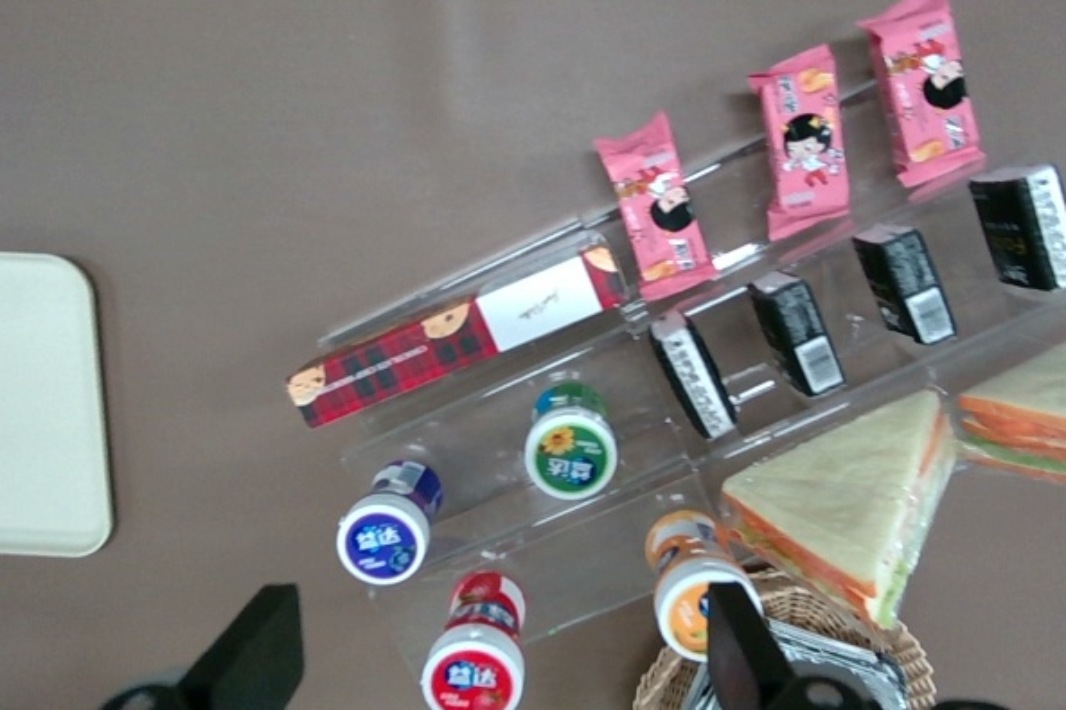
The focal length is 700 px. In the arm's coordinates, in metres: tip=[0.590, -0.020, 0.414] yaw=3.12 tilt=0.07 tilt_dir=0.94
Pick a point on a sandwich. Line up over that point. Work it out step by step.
Sandwich: at (840, 507)
Where the gripper would land: (563, 328)
Error right in the picture ~ 0.153 m
Error up in the picture ~ -0.073 m
Picture right, in the arm's axes = (cos(yaw), sin(yaw)) = (cos(3.12), sin(3.12)) = (-1.000, 0.022)
Picture up, in the arm's axes = (-sin(yaw), cos(yaw)) = (-0.022, -1.000)
Move = error right * picture right + error up * picture up = 0.153 * (-1.000, 0.022) + (-0.073) * (-0.022, -1.000) = (-0.151, 0.076) m
New position = tip + move = (0.590, -0.020) + (-0.151, 0.076) = (0.439, 0.056) m
Distance to move = sqrt((-0.151)**2 + 0.076**2) = 0.169 m
Lined up to begin with (within 0.02 m)? 0.169 >= 0.02, so no
